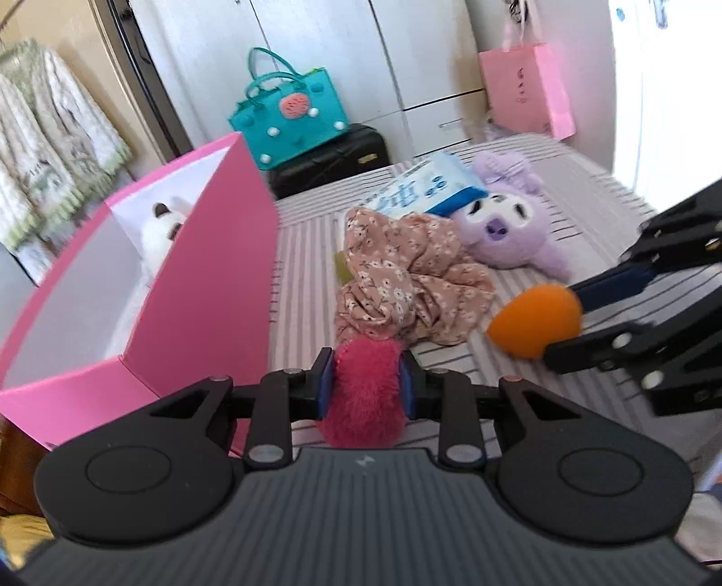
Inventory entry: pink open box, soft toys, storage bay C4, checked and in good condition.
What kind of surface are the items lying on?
They are lying on a light grey surface with a striped pattern.

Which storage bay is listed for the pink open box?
Bay C4

does the camera sit more than 5 in from the pink box at (212, 279)
Answer yes or no.
Yes.

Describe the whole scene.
A black gripper is over a striped grey surface scattered with soft items, including a fuzzy red one, an orange one, a purple plush toy and a piece of floral fabric. An open pink box with a white interior stands on the left. Behind them are a teal bag, a black case and a pink bag, with white cabinet doors in the background.

What's the camera's distance to the fuzzy red plush toy at (363, 396)? Tell me briefly.
Roughly 5.2 in.

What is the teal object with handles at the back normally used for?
Carrying belongings

